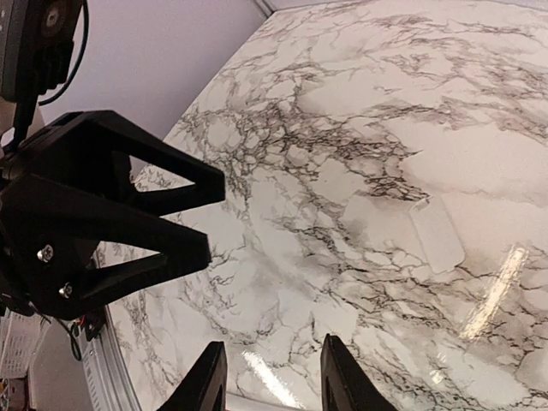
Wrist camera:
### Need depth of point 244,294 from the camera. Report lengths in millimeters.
287 mm.

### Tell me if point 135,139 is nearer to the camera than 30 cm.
Yes.

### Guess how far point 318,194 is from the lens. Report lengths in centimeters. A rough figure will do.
29 cm.

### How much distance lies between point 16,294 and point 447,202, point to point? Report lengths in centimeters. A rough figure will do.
28 cm.

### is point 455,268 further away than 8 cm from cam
Yes.

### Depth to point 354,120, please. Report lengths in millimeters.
307 mm.

